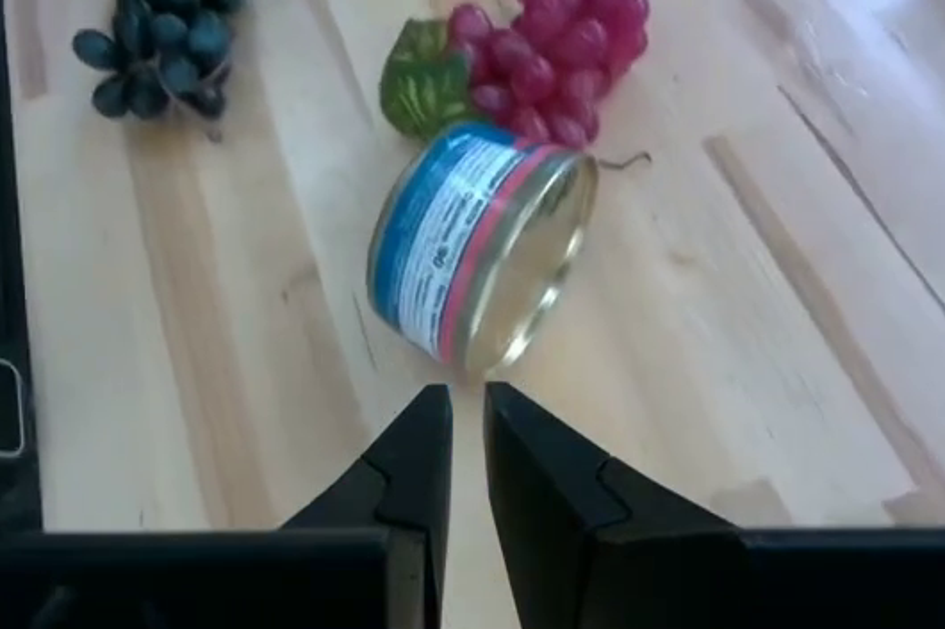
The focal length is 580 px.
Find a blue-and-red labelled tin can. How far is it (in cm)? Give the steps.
Location: (478, 237)
Endpoints: (433, 354), (516, 138)
Size in the image = sqrt((516 - 433)^2 + (354 - 138)^2) = 231 px
Actual size ≈ 7.1 cm
Distance = focal length * actual size / size in the image = 580 * 7.1 / 231 = 17.8 cm
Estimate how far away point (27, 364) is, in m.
0.263
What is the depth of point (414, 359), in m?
0.240
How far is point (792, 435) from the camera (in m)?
0.210
